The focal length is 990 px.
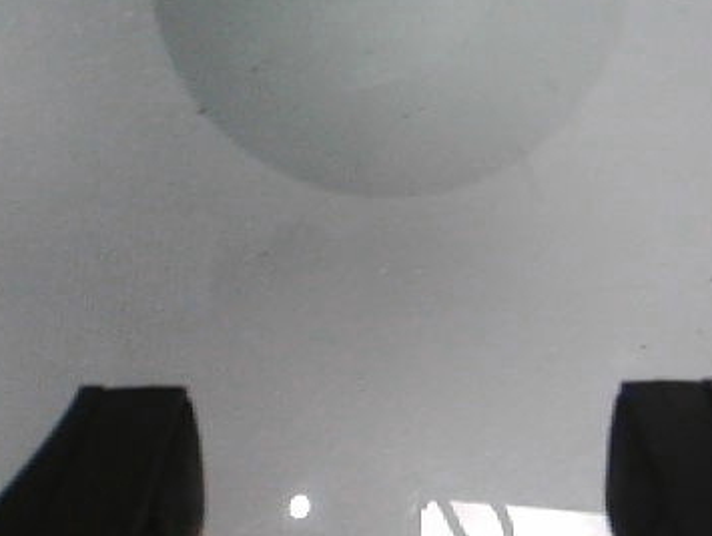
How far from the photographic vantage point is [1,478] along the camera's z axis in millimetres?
272

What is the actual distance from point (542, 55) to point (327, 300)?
93 millimetres

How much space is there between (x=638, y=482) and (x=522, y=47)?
0.648 feet

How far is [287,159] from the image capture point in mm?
277

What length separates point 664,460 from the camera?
3.84 inches

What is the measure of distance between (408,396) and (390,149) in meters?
0.07

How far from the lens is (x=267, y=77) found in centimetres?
27.8

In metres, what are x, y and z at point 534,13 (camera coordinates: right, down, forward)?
(0.051, -0.073, 0.279)

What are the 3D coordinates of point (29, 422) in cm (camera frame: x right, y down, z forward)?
(-8.7, 4.1, 27.3)

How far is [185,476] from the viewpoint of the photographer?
0.10 meters

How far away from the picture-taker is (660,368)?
27.4cm

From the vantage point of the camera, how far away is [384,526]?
0.27 m

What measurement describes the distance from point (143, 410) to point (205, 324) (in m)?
0.17

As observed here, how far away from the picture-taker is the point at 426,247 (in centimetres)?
27.6

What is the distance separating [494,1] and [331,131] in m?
0.06

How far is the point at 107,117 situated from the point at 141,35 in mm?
25

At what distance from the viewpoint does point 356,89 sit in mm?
278

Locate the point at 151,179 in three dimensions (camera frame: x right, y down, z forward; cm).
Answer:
(-5.7, -2.5, 27.6)
